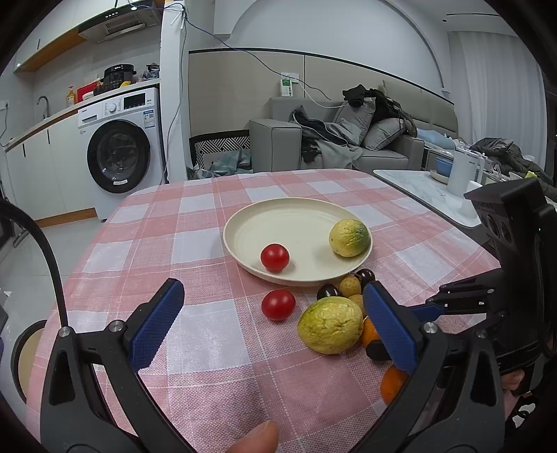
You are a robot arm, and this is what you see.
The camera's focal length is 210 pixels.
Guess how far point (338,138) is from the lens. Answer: 50.9 inches, roughly.
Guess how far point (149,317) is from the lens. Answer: 2.8 inches, roughly.
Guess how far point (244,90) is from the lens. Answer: 63.1 inches, roughly.
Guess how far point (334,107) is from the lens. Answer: 67.2 inches, roughly.
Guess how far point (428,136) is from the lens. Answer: 65.1 inches, roughly.
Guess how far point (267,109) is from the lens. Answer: 68.2 inches, roughly.
